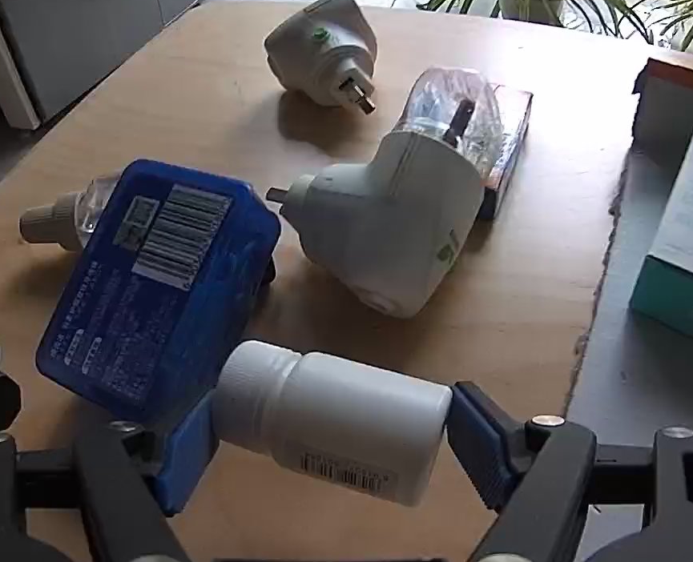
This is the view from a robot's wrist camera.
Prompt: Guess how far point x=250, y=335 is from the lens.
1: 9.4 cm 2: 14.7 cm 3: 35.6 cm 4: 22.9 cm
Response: 4

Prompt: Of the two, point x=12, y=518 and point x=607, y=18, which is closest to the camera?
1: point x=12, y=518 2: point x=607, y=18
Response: 1

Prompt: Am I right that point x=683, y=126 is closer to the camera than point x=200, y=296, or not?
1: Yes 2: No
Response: 2

